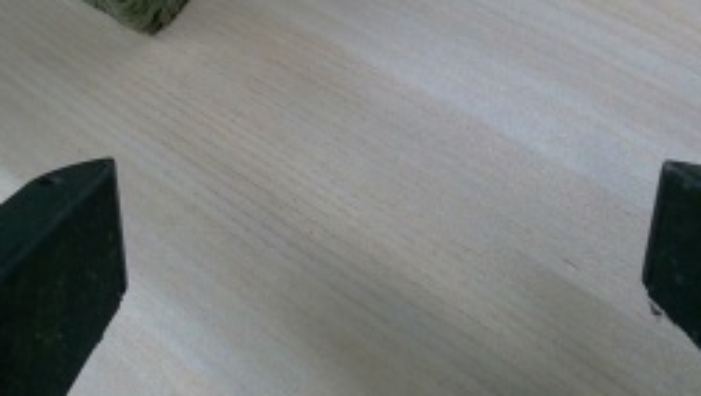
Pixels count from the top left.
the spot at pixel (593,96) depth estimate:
136mm
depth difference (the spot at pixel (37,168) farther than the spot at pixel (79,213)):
75mm
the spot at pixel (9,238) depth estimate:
67mm
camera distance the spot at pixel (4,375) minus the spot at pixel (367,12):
-88mm
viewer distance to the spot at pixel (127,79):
156mm
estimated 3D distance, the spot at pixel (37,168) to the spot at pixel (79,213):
89mm
